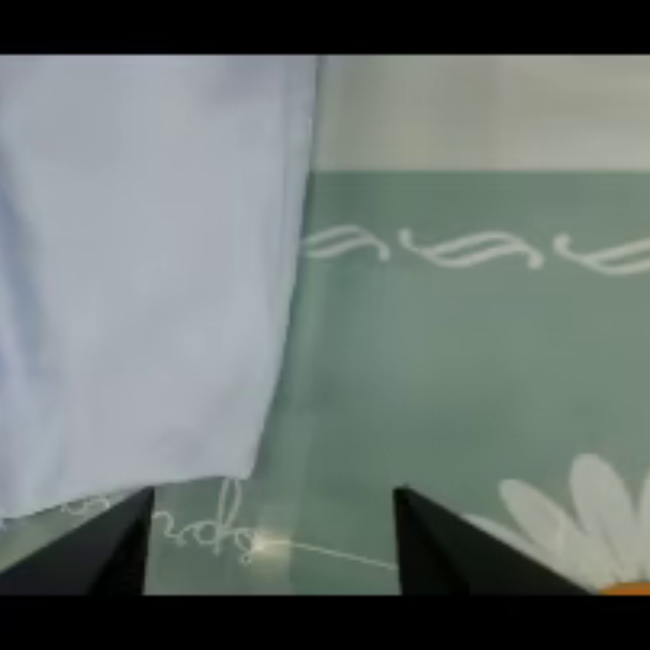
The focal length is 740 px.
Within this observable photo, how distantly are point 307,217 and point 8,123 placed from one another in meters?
0.097

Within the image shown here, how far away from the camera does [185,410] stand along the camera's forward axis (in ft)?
0.848

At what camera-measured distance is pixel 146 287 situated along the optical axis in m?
0.235

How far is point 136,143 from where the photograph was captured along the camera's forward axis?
208 millimetres

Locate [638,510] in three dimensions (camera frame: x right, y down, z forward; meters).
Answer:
(0.087, 0.051, 0.210)

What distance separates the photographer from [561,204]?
17.6cm

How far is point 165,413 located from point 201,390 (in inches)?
0.86

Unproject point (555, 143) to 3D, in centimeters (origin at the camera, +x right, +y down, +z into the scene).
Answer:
(5.0, -4.0, 17.0)

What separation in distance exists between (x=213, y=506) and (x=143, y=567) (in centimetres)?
10.5

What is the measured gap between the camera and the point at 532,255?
18.5cm

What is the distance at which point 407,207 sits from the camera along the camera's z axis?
0.190 metres

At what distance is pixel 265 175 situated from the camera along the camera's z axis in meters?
0.200

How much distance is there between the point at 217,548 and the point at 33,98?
18.2cm

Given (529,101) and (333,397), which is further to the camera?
(333,397)

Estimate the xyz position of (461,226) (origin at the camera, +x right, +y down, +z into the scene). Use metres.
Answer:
(0.034, -0.024, 0.187)

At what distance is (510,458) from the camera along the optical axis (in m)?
0.218

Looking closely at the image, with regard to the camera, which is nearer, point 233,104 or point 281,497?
point 233,104

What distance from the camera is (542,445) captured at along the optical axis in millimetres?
211

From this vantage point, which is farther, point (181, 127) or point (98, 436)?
point (98, 436)

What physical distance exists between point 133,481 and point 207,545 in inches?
1.59

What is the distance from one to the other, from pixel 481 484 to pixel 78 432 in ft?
0.514
